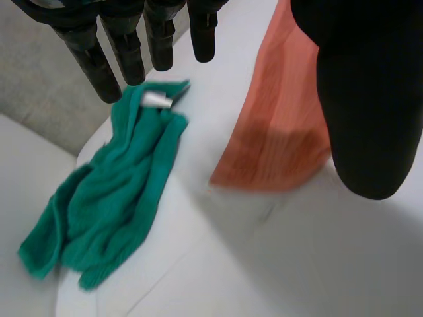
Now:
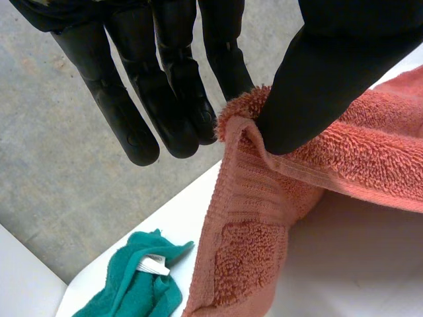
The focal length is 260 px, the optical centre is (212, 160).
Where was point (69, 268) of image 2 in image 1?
[73, 143]
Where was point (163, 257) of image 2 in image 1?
[164, 92]
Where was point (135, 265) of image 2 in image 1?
[138, 100]
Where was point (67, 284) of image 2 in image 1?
[76, 156]
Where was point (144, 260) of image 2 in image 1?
[146, 95]
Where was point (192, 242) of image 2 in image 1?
[187, 81]
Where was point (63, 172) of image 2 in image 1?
[32, 42]
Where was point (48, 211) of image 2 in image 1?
[32, 88]
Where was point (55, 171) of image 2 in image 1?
[23, 42]
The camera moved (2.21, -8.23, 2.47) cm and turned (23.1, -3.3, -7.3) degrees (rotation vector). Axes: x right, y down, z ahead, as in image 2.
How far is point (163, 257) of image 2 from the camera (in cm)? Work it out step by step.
In image 1: (164, 92)
Lens distortion: small
Corrected for the turn = (164, 92) rotated by (-23.1, 3.3, 7.3) degrees = (183, 194)
Shift in y = 194 - 257 = -63 px
Pixels from centre = 194 - 160 = 34 px
Depth = (focal length * move down - pixels from centre * move ahead) / shift = (260 * (-8.23) - 34 * 2.47) / (-63) = (-2139.8 - 83.98) / (-63) = -2223.78 / (-63) = 35.3 cm
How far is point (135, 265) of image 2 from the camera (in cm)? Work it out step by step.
In image 1: (138, 100)
Lens distortion: small
Corrected for the turn = (138, 100) rotated by (-23.1, 3.3, 7.3) degrees = (156, 198)
Shift in y = 198 - 265 = -67 px
Pixels from centre = 198 - 160 = 38 px
Depth = (focal length * move down - pixels from centre * move ahead) / shift = (260 * (-8.23) - 38 * 2.47) / (-67) = (-2139.8 - 93.86) / (-67) = -2233.66 / (-67) = 33.3 cm
